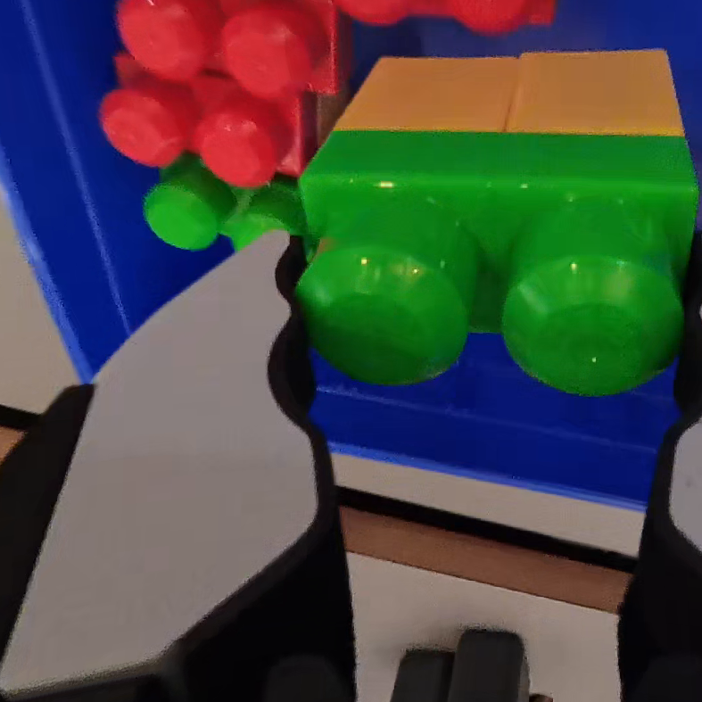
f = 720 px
In this picture, how far from the camera is point 298,454? (in cm) Answer in a sentence. Relative to the camera, point 298,454 sits at a depth of 8.4 centimetres.
Distance of point 556,378 from the lens? (in cm) Answer in a sentence. The distance from the camera to point 556,378 comes out to 10.5 centimetres.
Need depth of point 597,542 from the camera. (in cm) Answer in a sentence. Measured from the camera, point 597,542 is 46.6 centimetres away.
What is the direct line distance between point 411,374 and point 361,173? (in cm) Answer in a sentence. The estimated distance from point 361,173 to point 411,374 is 3.3 centimetres.
Depth estimate for point 361,173, please. (in cm) Answer in a sentence. The distance from the camera to point 361,173 is 11.5 centimetres.
Verify: point 411,374 has smaller depth from the camera than point 31,61. (yes/no) Yes
distance camera point 5,243
(in cm) Answer in a sentence. Relative to the camera, point 5,243 sits at a depth of 42.5 centimetres.
